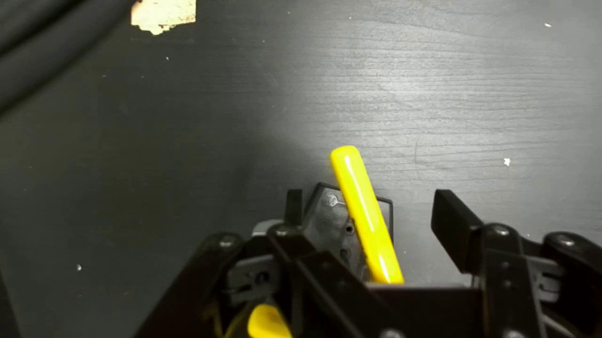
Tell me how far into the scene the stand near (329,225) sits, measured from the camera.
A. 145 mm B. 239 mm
B.

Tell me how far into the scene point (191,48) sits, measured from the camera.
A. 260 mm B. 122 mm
A.

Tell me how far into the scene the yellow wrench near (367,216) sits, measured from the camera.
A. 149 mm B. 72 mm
A.

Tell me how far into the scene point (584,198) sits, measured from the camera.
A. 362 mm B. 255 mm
B.

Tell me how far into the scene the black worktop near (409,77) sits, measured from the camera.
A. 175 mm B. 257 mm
B.

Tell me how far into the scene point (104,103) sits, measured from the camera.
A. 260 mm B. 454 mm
A.

